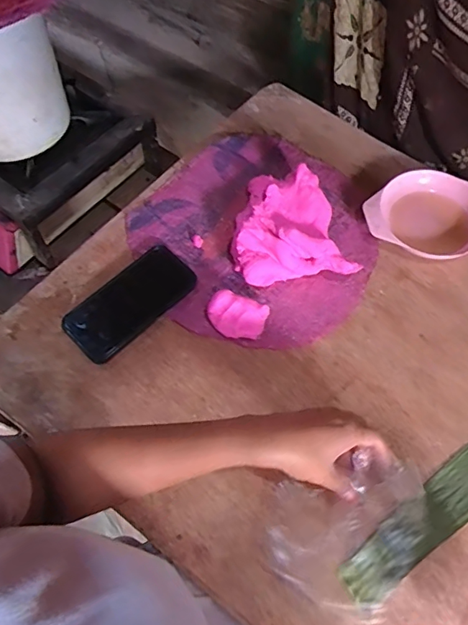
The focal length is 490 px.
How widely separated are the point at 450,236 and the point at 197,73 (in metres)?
0.649

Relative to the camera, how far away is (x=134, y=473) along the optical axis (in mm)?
435

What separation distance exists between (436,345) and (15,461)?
1.641 feet

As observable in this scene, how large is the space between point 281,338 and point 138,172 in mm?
567

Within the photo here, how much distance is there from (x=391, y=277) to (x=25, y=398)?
488 mm

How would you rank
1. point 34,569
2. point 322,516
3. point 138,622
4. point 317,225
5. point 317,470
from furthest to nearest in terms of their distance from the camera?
point 317,225, point 322,516, point 317,470, point 138,622, point 34,569

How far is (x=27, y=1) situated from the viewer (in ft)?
1.959

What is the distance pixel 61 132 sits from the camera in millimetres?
849

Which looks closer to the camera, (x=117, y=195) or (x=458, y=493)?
(x=458, y=493)

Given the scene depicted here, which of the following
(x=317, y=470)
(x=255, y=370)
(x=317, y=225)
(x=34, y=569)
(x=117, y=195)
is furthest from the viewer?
(x=117, y=195)

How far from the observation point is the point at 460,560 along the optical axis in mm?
511

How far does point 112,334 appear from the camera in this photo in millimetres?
610

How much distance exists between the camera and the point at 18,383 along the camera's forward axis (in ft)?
1.901

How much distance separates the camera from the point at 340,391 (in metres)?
0.592

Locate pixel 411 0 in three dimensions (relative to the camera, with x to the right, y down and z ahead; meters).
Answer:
(0.221, -0.389, 0.615)

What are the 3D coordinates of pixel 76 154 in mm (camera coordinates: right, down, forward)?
(-270, -271, 846)

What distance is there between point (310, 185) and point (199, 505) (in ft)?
1.415

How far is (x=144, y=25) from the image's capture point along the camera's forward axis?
110.8 cm

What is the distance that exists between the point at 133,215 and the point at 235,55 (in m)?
0.587

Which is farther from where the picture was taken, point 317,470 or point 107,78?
point 107,78

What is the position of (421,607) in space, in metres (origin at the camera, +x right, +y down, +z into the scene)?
(0.188, 0.296, 0.493)

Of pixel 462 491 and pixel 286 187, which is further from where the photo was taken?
pixel 286 187

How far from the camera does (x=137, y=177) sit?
102.1cm
